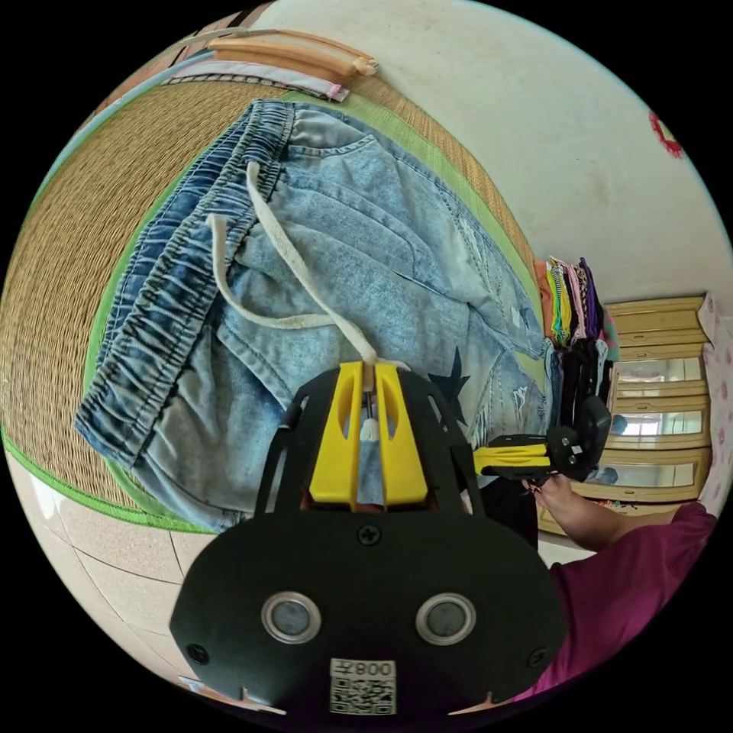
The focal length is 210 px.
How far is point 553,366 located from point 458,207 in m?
1.137

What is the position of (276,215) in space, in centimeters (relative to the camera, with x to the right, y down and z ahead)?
(-10.8, -18.0, 19.2)

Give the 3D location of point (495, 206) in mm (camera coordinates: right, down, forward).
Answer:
(597, -797, 737)

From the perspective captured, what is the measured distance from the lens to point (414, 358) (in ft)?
1.026

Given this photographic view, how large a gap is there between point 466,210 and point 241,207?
0.620m

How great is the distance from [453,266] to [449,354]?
0.193m

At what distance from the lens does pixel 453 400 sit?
1.235 ft

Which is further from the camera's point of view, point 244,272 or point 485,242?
point 485,242

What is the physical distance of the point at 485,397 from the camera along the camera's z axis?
1.588ft

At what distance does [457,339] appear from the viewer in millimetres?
393

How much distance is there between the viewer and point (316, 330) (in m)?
0.211

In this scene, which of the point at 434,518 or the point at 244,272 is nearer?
the point at 434,518

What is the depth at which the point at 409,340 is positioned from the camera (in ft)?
1.002

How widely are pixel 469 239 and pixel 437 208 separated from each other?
13.9cm

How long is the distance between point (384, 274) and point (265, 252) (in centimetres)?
15.1

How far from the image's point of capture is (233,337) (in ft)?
0.558

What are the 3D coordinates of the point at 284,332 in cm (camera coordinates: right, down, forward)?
(-8.3, -4.0, 19.6)

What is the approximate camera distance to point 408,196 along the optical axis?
0.344 metres

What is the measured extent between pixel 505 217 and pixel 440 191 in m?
0.752

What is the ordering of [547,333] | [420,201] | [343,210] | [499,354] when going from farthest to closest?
[547,333]
[499,354]
[420,201]
[343,210]

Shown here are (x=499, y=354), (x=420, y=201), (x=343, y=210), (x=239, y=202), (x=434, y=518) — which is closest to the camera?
(x=434, y=518)

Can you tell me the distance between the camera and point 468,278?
0.413 m

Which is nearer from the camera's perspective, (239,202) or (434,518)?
(434,518)
